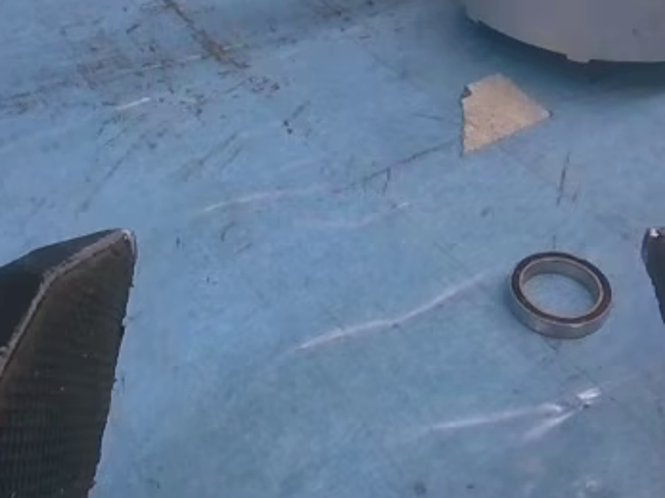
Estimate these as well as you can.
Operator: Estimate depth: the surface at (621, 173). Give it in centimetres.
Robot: 18.1 centimetres
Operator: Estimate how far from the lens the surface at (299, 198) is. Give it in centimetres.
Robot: 17.8 centimetres
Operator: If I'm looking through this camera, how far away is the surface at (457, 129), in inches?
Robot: 7.7 inches
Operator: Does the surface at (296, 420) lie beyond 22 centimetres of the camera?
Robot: no
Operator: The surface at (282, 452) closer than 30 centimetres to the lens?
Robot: yes
